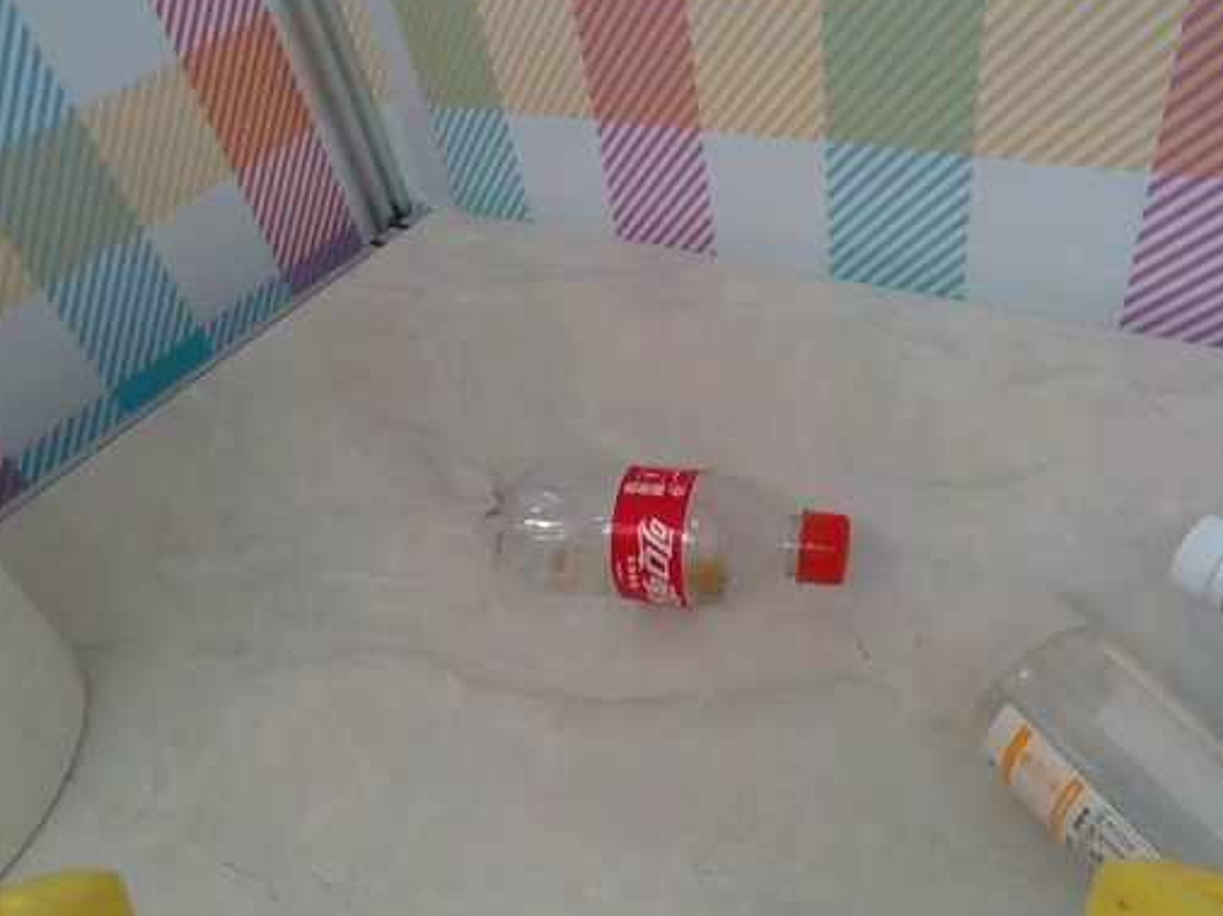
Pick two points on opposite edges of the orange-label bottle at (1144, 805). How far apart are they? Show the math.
True size ≈ 5.4 cm
Opposite edges: (1097, 863), (1208, 729)
Size in the image = √((1208 - 1097)² + (863 - 729)²) = 174 px
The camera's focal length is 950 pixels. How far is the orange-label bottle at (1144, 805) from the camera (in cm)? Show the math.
Depth = focal length × true size / size in the image = 950 × 5.4 / 174 = 29.5 cm
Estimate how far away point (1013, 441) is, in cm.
45.9
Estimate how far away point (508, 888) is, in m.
0.353
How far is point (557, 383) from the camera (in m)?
0.575
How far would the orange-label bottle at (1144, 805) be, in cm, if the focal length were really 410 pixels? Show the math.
Depth = focal length × true size / size in the image = 410 × 5.4 / 174 = 12.7 cm
